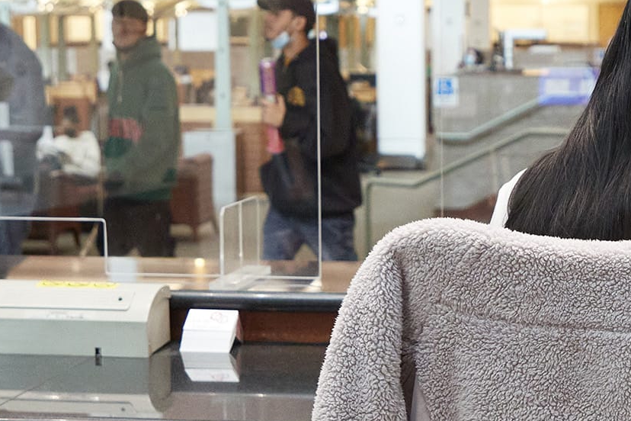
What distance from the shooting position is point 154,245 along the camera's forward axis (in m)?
3.82

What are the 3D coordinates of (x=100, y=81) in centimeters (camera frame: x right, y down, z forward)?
(-64, -39, 386)

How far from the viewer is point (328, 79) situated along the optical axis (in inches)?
146

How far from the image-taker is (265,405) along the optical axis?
2.07 m

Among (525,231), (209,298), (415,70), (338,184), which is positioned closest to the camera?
(525,231)

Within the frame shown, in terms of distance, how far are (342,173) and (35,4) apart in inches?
42.3

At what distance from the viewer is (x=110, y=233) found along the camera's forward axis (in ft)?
12.7

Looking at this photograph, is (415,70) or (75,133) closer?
(75,133)

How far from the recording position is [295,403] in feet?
6.82

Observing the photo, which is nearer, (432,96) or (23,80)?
(23,80)

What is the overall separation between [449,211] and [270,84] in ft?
3.37

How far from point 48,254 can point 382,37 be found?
302cm

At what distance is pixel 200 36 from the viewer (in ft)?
12.7

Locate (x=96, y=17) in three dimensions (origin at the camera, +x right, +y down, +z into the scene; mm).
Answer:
(-666, -595, 3979)

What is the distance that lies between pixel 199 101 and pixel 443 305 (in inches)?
108

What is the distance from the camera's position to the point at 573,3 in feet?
18.6

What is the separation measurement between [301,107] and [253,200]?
60 cm

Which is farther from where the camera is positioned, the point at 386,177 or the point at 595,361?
the point at 386,177

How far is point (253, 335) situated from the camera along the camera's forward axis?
8.63ft

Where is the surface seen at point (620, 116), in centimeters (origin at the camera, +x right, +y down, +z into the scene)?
(33, -10, 134)

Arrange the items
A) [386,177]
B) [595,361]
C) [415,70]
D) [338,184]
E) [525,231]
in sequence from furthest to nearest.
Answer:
[415,70]
[386,177]
[338,184]
[525,231]
[595,361]

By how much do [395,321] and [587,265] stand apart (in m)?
0.20

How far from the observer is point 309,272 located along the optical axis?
2815 mm
